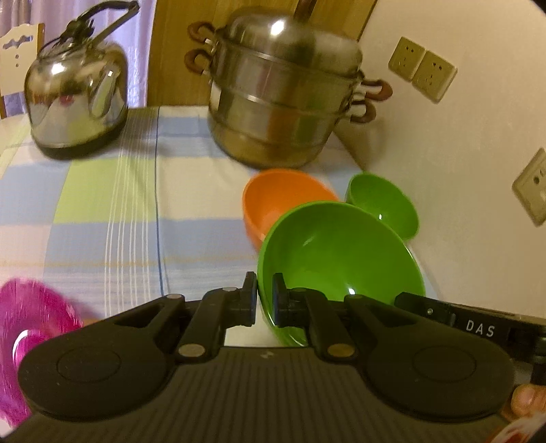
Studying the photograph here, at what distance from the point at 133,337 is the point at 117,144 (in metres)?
0.477

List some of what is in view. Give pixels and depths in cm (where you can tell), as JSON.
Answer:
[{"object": "checked tablecloth", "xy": [113, 211], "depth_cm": 33.5}, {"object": "pink glass plate", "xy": [30, 323]}, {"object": "stacked steel steamer pot", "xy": [283, 99], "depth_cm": 36.5}, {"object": "steel kettle", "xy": [75, 91], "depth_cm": 28.8}, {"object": "wall", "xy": [460, 170], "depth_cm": 35.1}, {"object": "small green bowl", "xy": [382, 201], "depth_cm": 44.7}]

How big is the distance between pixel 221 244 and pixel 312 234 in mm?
176

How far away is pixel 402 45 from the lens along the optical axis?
40.7cm

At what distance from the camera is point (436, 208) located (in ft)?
1.338

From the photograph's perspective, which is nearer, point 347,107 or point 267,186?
point 267,186

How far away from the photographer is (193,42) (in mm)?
440

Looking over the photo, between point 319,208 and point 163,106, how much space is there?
51.4 centimetres

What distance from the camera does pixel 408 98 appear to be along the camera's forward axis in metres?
0.438

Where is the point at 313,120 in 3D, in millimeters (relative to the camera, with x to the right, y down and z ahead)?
(78, -160, 400)

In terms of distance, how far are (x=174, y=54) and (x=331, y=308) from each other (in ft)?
1.902

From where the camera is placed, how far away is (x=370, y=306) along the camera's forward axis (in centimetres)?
8.7

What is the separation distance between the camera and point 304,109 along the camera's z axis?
14.96 inches

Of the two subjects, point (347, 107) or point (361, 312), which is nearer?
point (361, 312)

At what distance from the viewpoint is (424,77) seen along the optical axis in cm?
38.2

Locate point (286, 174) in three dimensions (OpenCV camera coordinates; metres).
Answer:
(0.030, -0.062, 0.374)

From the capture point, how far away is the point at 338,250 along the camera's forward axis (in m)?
0.224

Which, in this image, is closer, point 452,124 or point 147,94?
point 452,124
